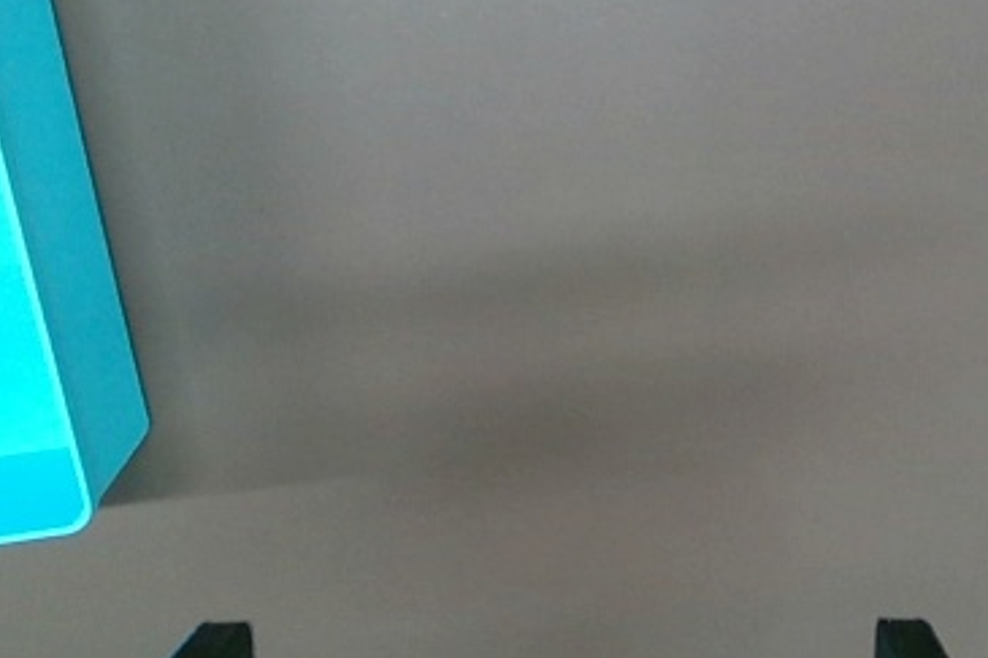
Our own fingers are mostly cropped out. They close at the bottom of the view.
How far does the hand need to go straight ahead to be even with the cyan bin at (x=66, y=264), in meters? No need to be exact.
0.35 meters
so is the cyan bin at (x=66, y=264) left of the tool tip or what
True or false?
true
